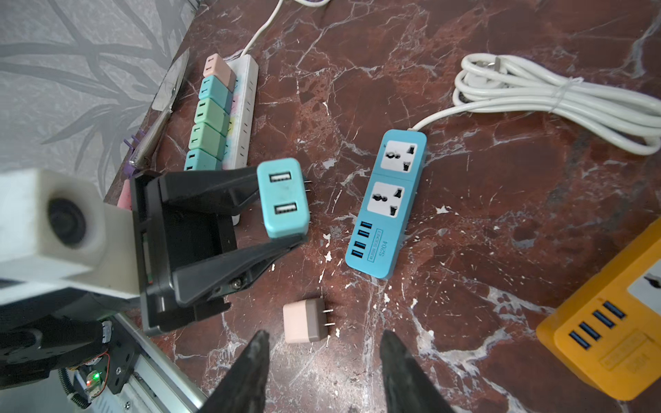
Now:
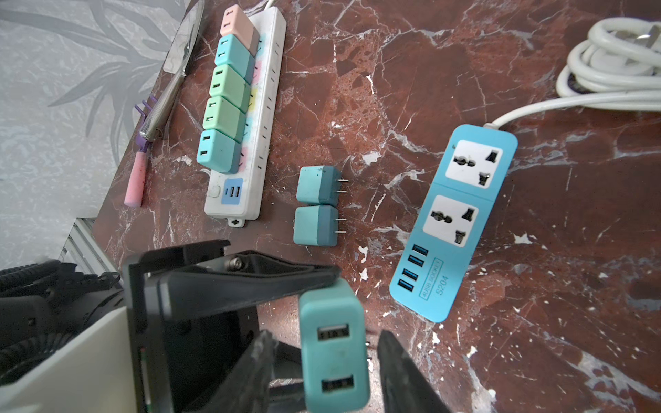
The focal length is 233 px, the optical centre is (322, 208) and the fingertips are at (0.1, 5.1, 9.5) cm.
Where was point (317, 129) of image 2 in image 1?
[286, 146]
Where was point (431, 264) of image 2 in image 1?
[375, 233]
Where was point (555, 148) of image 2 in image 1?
[457, 142]
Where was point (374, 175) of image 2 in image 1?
[332, 176]
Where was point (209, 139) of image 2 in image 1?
[194, 157]
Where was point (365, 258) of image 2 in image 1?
[329, 243]
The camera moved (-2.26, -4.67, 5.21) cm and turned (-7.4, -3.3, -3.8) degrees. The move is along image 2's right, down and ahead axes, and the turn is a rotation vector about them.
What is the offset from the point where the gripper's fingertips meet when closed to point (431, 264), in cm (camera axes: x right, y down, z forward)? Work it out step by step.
Same point in image 1: (375, 233)
Lens distortion: small
Corrected for the turn = (375, 233) rotated by (7.4, 3.3, 3.8) degrees = (388, 207)
Disparity in y = 207 - 264 = -57 px
Pixels from centre = 207 - 208 = -1 px
Depth = (focal length * move down - pixels from centre * move ahead) / disparity = (233 * (-4.67) - (-1) * 5.21) / (-57) = (-1088.11 - (-5.21)) / (-57) = -1082.9 / (-57) = 19.0 cm
Right of the camera ~ 8.9 cm
Down from the camera ~ 4.2 cm
From the fingertips = (right, down, depth) - fingertips = (8.9, 4.2, 19.0) - (0.1, 5.1, 9.5) = (8.8, -0.9, 9.5) cm
Between the fingers? no
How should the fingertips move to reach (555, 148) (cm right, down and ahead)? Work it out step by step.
Same point in image 1: (457, 142)
Lens distortion: small
Corrected for the turn = (457, 142) rotated by (7.4, 3.3, 3.8) degrees = (488, 115)
Disparity in x = 488 - 555 = -67 px
Pixels from centre = 488 - 322 = 166 px
Depth = (focal length * move right - pixels from centre * move ahead) / disparity = (233 * (-2.26) - 166 * 5.21) / (-67) = (-526.58 - 864.86) / (-67) = -1391.44 / (-67) = 20.8 cm
Right of the camera ~ 20.9 cm
Down from the camera ~ -5.0 cm
From the fingertips = (right, down, depth) - fingertips = (20.9, -5.0, 20.8) - (0.1, 5.1, 9.5) = (20.8, -10.1, 11.3) cm
Between the fingers? no
